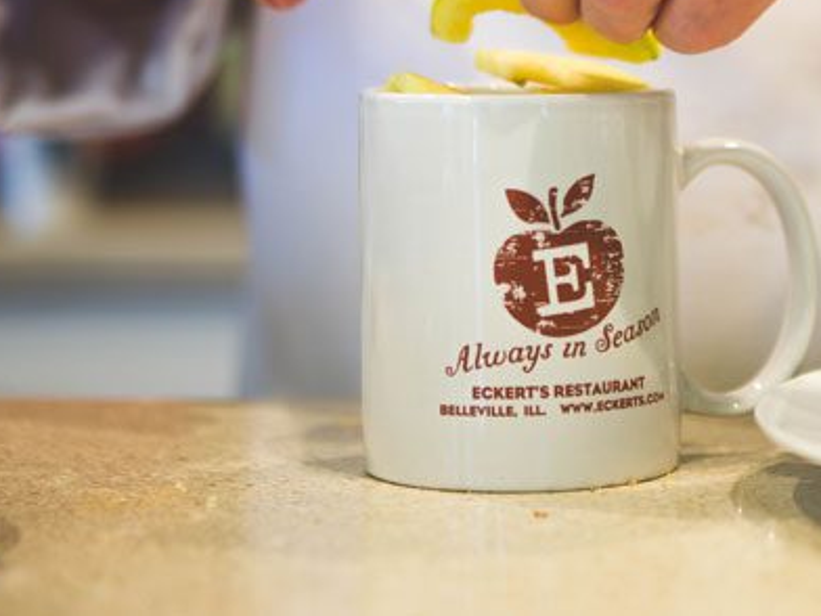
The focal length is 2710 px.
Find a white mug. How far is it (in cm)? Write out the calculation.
Position in the image: (539, 288)
Edge pixels: (438, 485), (648, 91)
Apparent span = sqrt((648 - 438)^2 + (485 - 91)^2) = 446 px
Real span ≈ 11.3 cm
Depth = focal length * real span / apparent span = 2710 * 11.3 / 446 = 68.7 cm
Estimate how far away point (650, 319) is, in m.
0.70
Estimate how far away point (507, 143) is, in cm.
67.8
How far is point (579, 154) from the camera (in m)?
0.68
